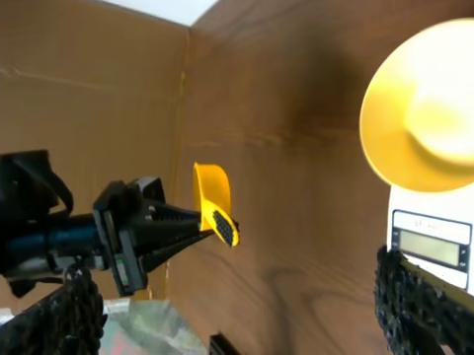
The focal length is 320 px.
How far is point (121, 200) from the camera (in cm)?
30.5
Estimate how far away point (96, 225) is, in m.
0.294
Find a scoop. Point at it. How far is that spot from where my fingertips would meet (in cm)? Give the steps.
Where the fingertips would meet: pixel (225, 293), depth ≈ 9.5 cm
Scoop: pixel (212, 201), depth ≈ 29.9 cm
Forward = object depth - fingertip depth = 29.9 - 9.5 = 20.4 cm
Right of the fingertips ≈ -1.2 cm
Down from the fingertips ≈ -1.1 cm
Straight-line distance = sqrt(forward^2 + right^2 + down^2) = sqrt(20.4^2 + (-1.2)^2 + (-1.1)^2) = 20.5 cm
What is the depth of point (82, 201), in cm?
84.9
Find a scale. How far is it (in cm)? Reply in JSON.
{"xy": [466, 246], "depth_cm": 25.2}
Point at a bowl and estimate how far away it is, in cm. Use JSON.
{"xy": [451, 99], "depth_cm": 25.0}
